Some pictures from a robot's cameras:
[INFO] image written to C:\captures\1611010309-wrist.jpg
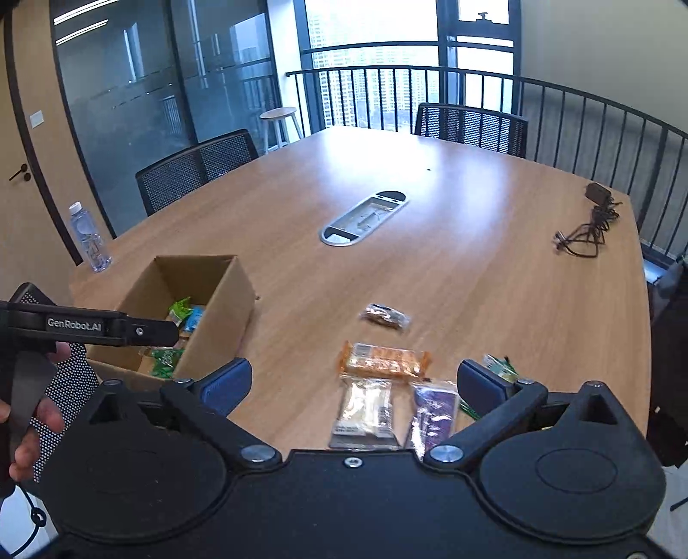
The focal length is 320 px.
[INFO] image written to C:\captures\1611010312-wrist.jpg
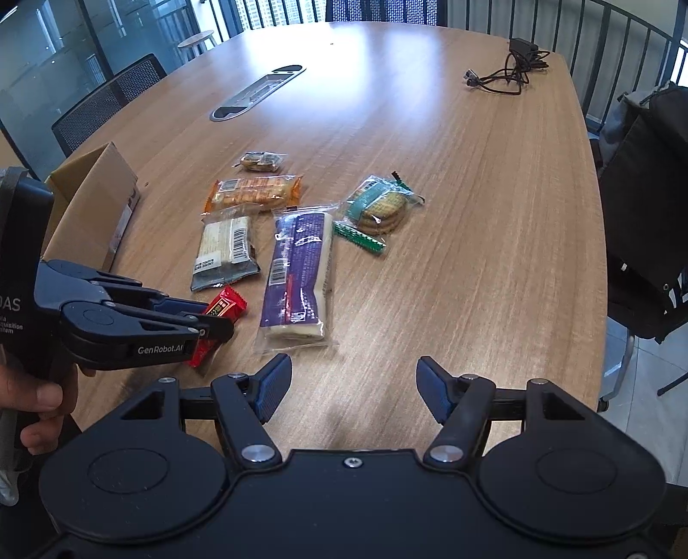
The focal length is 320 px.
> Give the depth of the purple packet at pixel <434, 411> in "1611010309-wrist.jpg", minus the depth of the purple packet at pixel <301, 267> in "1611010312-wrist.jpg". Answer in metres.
0.057 m.
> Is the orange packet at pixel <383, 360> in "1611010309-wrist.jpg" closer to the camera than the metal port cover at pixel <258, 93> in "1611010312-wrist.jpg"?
Yes.
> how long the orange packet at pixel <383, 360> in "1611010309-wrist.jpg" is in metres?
0.106 m.
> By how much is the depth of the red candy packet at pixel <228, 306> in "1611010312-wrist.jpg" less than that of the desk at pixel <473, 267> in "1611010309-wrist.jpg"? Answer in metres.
0.268 m.
